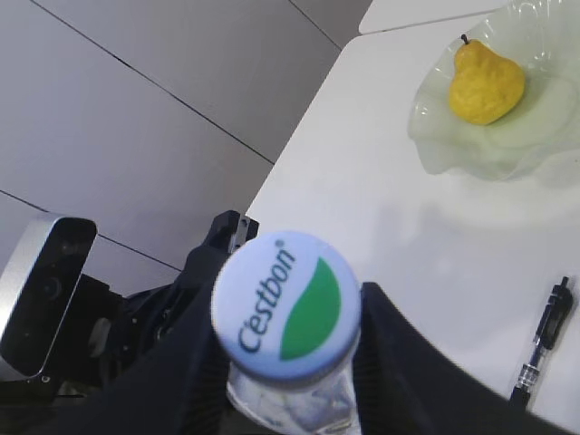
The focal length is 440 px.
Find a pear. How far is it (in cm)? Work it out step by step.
Pixel: (486, 86)
Edges: (455, 70), (514, 106)
Span in the image = √((514 - 455)² + (106 - 70)²) = 69 px
Actual span ≈ 7.1 cm
Distance = focal length · actual span / span in the image = 440 · 7.1 / 69 = 45.3 cm
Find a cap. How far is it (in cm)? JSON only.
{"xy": [289, 304], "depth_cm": 9.3}
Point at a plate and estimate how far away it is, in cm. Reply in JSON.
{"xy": [453, 150], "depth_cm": 48.0}
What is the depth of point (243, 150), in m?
1.345
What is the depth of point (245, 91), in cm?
129.5
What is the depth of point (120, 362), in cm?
22.2
